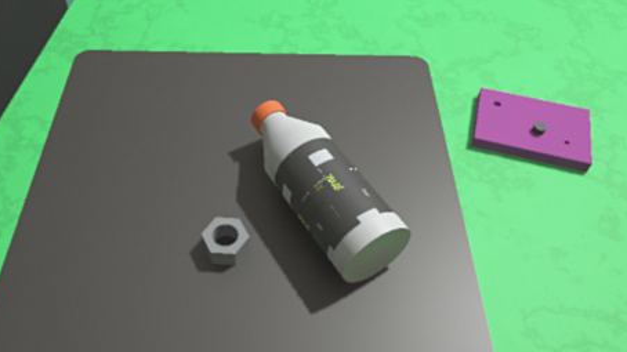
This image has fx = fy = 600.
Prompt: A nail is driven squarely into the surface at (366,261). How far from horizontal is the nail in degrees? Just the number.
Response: 0

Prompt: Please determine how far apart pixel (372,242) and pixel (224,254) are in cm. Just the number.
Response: 11.2

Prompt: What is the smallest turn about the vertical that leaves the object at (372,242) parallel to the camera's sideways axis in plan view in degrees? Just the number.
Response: 58

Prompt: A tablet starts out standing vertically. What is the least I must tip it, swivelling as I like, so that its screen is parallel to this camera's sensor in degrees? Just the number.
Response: 51

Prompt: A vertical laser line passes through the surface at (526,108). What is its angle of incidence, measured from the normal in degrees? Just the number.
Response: 0

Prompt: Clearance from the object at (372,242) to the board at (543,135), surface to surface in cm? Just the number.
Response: 12.8

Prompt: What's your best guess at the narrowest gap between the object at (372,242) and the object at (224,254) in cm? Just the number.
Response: 4.0

